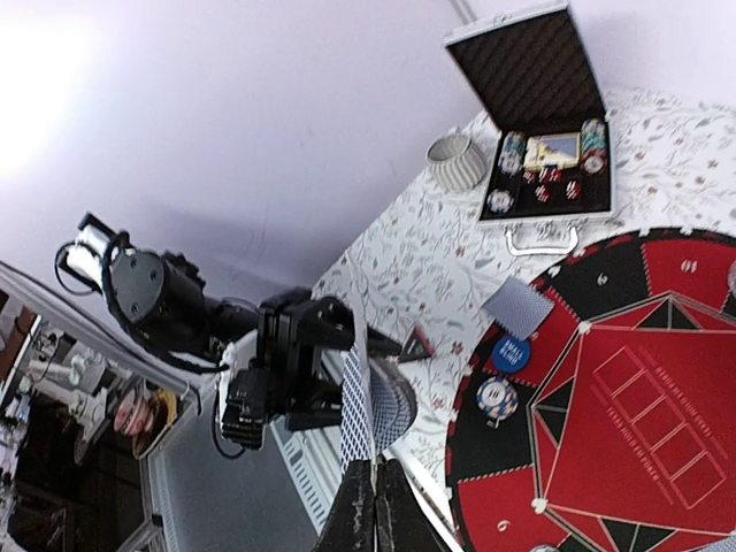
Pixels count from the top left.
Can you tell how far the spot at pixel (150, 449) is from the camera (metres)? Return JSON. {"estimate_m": 0.771}
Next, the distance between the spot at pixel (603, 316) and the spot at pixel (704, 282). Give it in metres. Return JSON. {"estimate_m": 0.133}
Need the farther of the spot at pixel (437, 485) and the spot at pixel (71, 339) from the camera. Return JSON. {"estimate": "spot at pixel (71, 339)"}
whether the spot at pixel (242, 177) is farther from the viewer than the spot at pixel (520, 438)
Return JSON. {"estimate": true}
